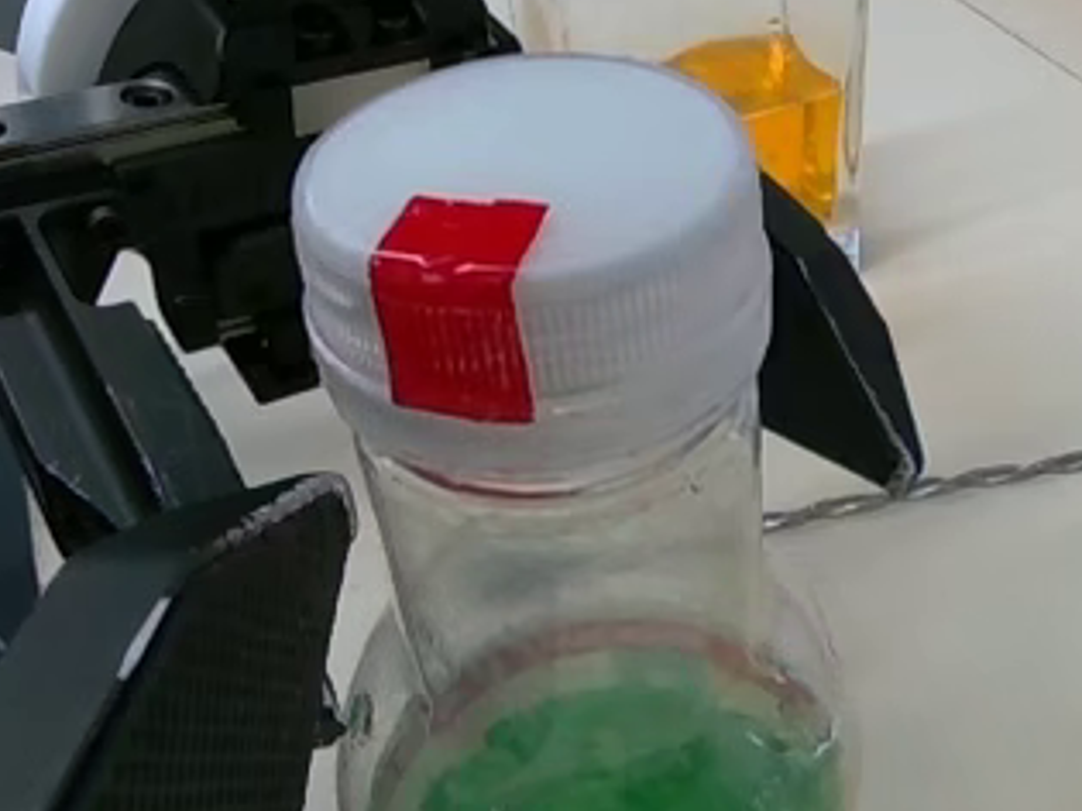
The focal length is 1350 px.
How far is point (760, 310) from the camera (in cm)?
11.0
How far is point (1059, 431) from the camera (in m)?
0.360
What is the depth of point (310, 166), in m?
0.105
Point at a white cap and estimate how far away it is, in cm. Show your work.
Pixel: (530, 231)
Endpoints: (307, 296), (759, 231)
Size in the image = √((759 − 307)² + (296 − 231)²) = 457 px
Real size ≈ 3.5 cm
Depth = focal length × real size / size in the image = 1350 × 3.5 / 457 = 10.3 cm
